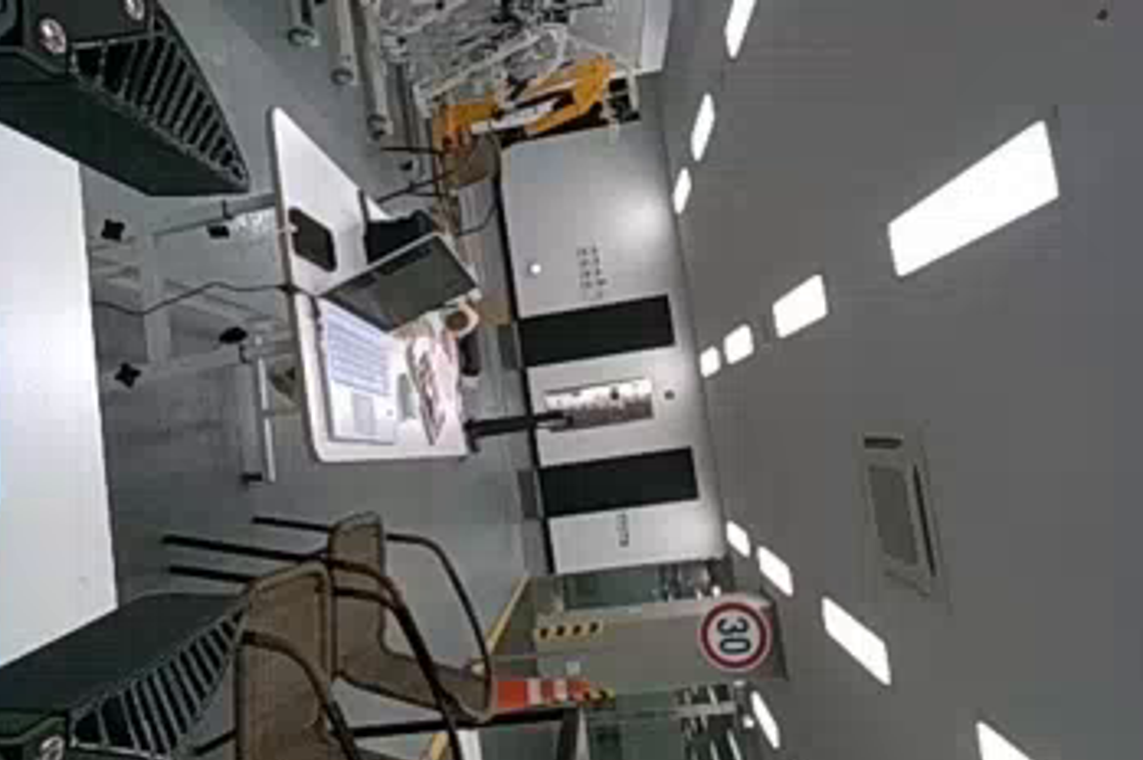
Would you say the red-rimmed round sign is wider than 2.8 feet? Reply YES or NO. NO
